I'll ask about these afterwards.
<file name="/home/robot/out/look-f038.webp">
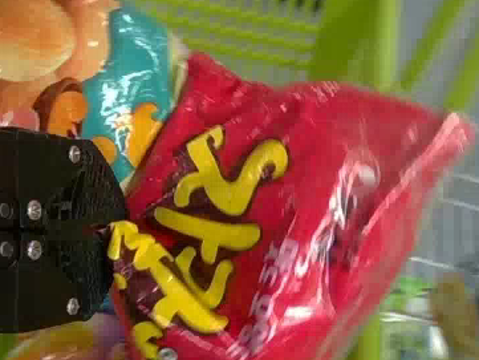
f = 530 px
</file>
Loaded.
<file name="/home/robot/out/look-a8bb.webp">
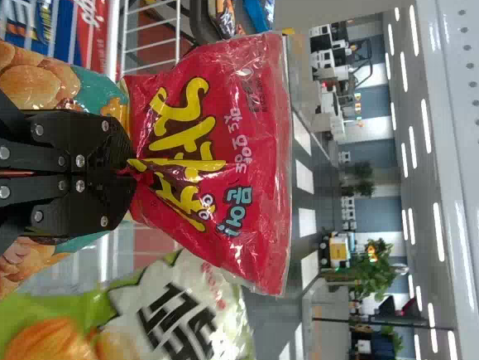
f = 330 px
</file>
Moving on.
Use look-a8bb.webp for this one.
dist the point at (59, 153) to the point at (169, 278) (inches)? 8.0in
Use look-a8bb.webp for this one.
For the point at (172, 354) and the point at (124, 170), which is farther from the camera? the point at (172, 354)
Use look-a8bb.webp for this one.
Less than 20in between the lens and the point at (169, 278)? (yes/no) yes
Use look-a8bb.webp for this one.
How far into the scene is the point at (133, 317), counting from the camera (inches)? 11.1in
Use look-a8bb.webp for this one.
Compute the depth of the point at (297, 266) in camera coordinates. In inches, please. 206.0in
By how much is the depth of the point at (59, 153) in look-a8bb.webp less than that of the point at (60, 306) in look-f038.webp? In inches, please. 0.9in
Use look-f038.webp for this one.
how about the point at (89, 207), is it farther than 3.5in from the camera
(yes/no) yes
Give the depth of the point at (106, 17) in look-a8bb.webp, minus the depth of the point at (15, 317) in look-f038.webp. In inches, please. 10.8in
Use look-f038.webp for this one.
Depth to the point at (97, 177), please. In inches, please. 6.6in
